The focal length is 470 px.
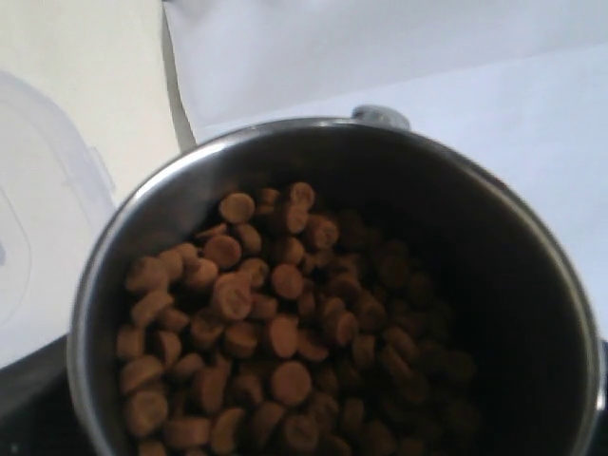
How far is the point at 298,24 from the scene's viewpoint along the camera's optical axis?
1.299 ft

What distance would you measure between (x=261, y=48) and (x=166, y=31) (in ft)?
0.376

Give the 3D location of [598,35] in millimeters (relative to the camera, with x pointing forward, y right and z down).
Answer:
(300, 188, -110)

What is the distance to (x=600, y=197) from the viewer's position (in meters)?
0.303

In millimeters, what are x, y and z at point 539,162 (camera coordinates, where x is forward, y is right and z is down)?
(317, 158, -31)

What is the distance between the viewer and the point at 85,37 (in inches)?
14.68

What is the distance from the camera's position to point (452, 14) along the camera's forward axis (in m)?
0.339

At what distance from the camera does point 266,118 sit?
1.347 ft

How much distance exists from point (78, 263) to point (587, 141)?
350 millimetres

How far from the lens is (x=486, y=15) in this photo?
0.328 metres

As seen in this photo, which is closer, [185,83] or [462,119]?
[462,119]

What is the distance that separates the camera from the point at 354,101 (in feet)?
1.216

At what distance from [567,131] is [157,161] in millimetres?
323

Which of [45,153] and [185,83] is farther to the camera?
[185,83]

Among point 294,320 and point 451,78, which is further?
point 451,78

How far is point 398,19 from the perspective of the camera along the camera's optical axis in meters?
0.357

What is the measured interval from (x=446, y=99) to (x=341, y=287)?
0.277m
